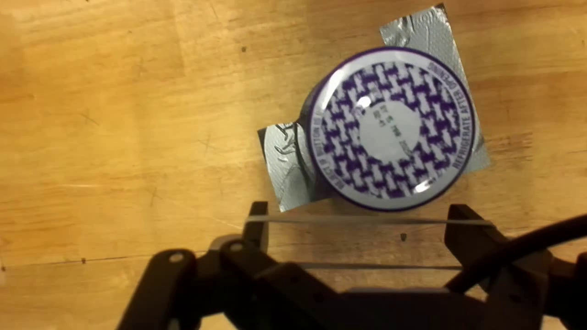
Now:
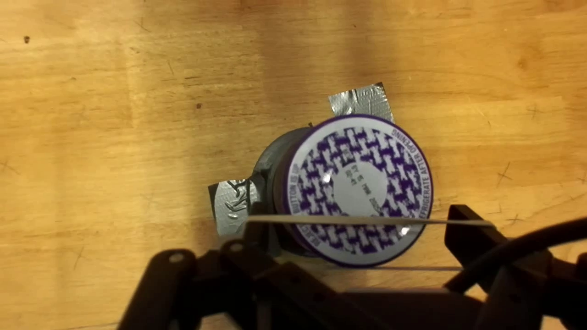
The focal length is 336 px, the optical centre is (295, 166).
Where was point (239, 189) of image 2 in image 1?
[287, 132]
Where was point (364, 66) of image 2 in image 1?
out of view
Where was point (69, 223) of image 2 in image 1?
[142, 167]
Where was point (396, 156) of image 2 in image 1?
[432, 93]
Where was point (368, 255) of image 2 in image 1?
[395, 199]
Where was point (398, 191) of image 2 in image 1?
[432, 133]
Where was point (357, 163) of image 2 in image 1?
[386, 103]
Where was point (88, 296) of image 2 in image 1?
[164, 228]
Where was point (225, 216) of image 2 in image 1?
[275, 159]
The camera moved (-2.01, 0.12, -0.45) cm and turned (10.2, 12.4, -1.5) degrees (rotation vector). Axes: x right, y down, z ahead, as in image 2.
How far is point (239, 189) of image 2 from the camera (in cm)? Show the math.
Same point in image 1: (287, 132)
Lens distortion: small
With the camera's turn undone = (287, 132) rotated by (-10.2, -12.4, 1.5) degrees = (213, 191)
Parallax in x = 213 − 239 = -26 px
Pixels from centre = 213 − 295 = -82 px
Depth = (focal length × move right − pixels from centre × move ahead) / parallax = (336 × (-2.01) − (-82) × (-0.45)) / (-26) = (-675.36 − 36.9) / (-26) = -712.26 / (-26) = 27.4 cm
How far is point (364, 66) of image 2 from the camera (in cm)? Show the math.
Same point in image 1: out of view, so can't triangulate
Depth by eye ≈ 28.9 cm
